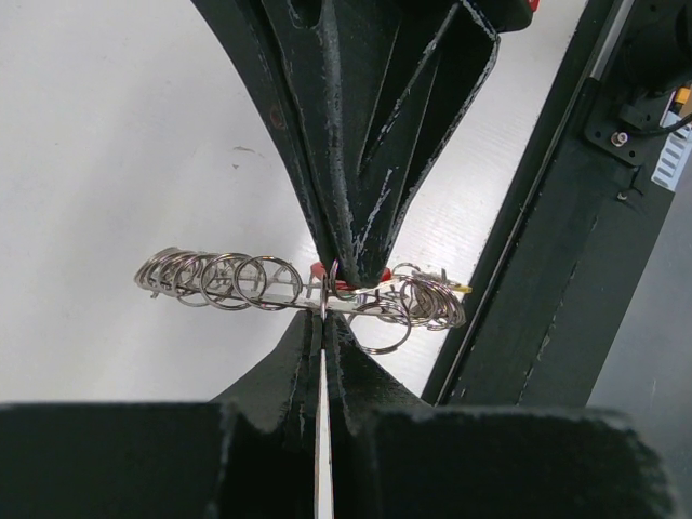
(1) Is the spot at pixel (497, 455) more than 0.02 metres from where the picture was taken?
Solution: Yes
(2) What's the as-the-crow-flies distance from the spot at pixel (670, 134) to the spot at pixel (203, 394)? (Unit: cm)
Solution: It's about 50.7 centimetres.
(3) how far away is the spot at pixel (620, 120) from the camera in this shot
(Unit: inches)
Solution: It's about 17.8 inches away.
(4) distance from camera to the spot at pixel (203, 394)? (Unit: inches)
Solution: Close to 15.4 inches.
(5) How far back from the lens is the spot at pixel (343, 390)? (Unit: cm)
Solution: I'd say 8.2 centimetres.
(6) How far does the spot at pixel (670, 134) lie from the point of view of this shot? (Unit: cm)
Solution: About 47.1 centimetres.
